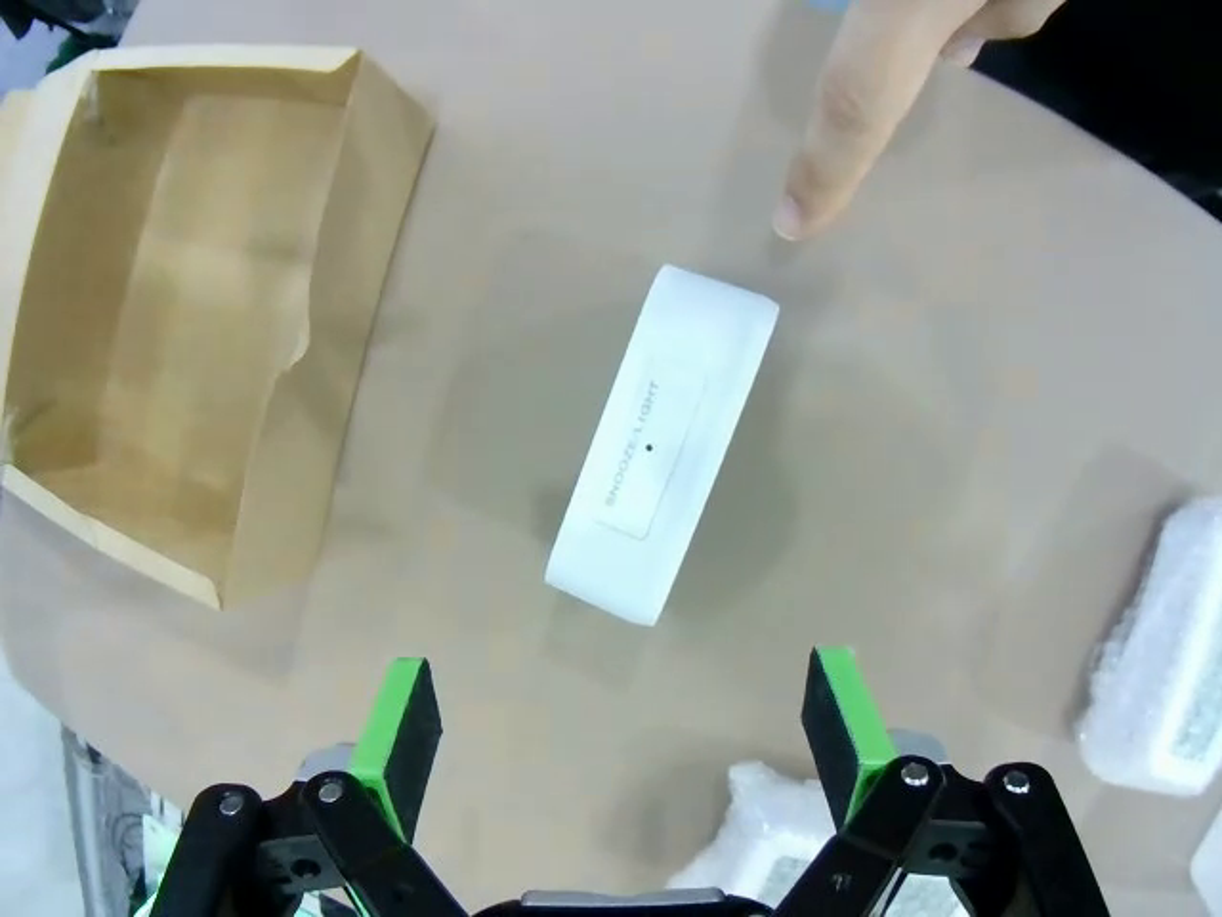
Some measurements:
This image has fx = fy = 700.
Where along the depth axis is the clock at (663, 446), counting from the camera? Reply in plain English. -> The distance from the camera to the clock at (663, 446) is 24.9 centimeters.
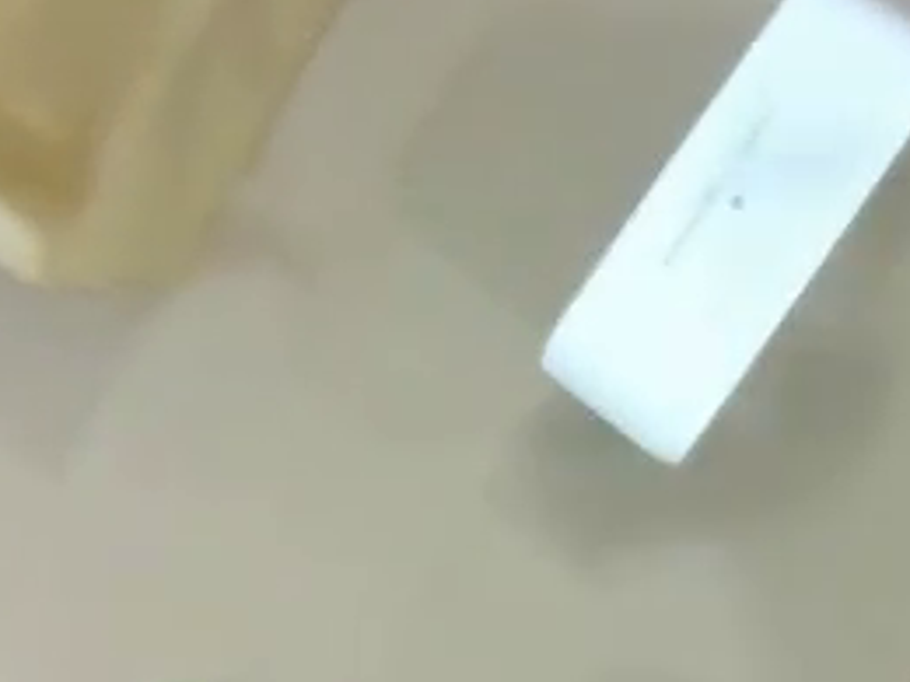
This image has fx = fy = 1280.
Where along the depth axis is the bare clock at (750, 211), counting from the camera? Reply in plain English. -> The distance from the camera to the bare clock at (750, 211) is 32.3 centimeters.
